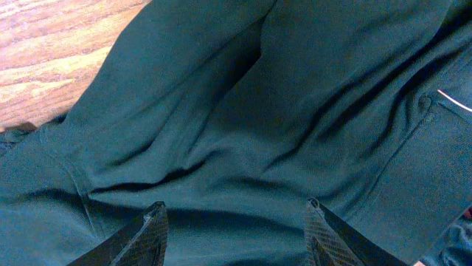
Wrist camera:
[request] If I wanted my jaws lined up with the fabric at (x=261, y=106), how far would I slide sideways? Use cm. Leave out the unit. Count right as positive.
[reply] 2.4
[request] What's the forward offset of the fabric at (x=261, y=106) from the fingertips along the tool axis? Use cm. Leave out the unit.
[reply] 13.5
